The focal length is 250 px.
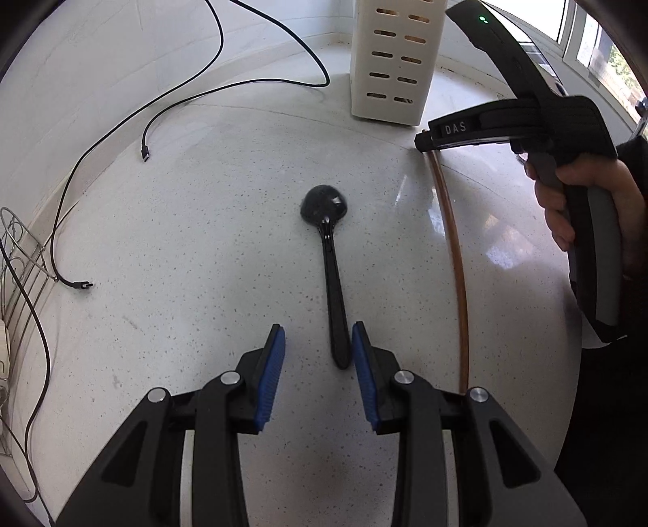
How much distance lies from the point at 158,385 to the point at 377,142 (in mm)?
267

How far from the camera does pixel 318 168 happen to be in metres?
0.195

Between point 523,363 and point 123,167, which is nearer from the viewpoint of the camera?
point 523,363

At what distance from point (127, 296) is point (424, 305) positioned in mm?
202

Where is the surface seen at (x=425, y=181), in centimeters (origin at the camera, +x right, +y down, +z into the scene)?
(9.1, -7.8, 19.1)

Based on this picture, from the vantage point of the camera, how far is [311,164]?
197 millimetres

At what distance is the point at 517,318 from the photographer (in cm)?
13.4

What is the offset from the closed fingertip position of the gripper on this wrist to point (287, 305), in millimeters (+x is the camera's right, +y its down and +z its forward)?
(-18, -15, 10)

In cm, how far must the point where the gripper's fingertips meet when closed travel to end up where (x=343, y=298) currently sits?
2.6

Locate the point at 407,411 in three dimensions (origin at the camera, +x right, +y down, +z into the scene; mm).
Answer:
(26, 42, 64)

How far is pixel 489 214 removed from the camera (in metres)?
0.177

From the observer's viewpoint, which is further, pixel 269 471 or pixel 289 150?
pixel 289 150

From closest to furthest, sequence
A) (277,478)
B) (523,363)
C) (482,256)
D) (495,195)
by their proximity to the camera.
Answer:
1. (277,478)
2. (523,363)
3. (482,256)
4. (495,195)

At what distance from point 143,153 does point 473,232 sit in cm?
34.9

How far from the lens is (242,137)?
0.727 feet

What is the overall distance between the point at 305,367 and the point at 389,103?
0.251 meters

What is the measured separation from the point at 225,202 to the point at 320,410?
157mm

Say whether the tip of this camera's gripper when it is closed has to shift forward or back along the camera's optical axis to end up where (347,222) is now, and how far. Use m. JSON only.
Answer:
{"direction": "forward", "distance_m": 0.038}

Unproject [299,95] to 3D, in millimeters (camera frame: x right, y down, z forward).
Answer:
(-28, -236, 273)

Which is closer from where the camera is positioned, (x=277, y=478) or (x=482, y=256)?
(x=277, y=478)

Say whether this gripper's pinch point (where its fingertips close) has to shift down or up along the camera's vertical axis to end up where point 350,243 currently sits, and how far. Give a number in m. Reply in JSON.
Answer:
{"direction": "up", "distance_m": 0.053}

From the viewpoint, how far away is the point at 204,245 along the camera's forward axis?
159 millimetres

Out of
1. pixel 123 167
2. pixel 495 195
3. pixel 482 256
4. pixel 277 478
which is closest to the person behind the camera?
pixel 277 478

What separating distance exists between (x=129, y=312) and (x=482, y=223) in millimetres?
279

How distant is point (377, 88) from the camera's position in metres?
0.194

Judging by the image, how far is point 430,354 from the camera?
0.414ft

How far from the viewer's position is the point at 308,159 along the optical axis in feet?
0.658
